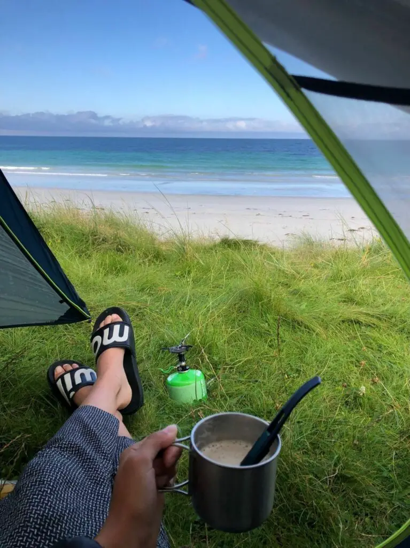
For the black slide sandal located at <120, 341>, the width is 8.6 centimeters.
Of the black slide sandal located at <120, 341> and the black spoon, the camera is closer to the black spoon.
